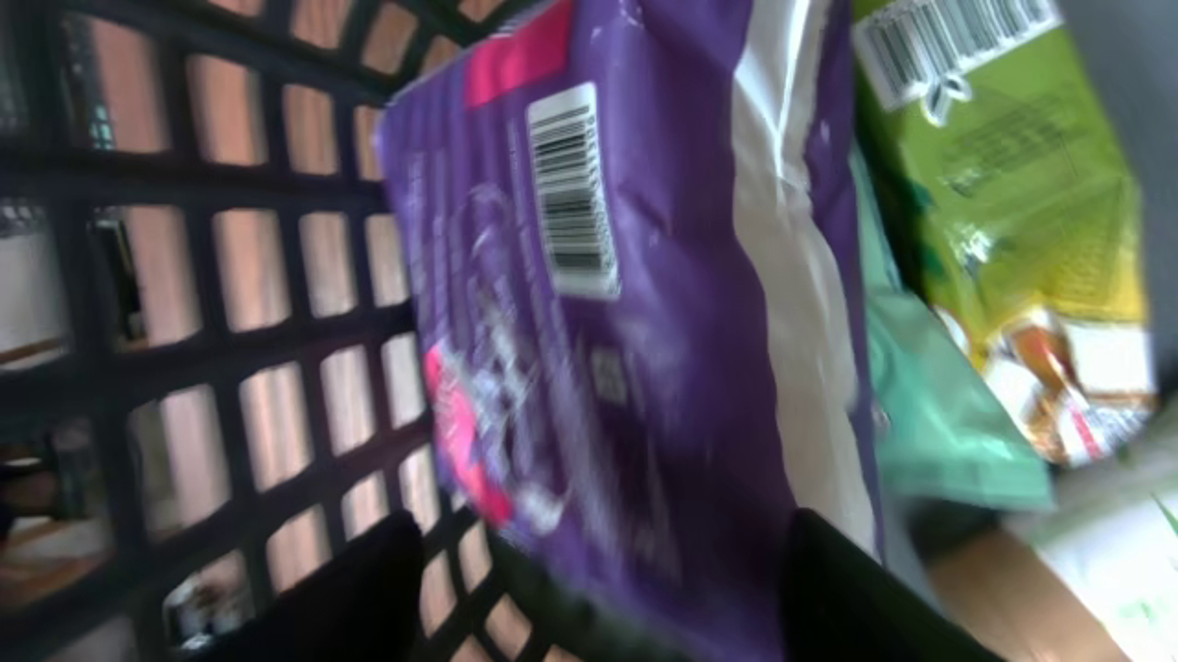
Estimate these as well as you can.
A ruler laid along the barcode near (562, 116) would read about 0.03 metres.
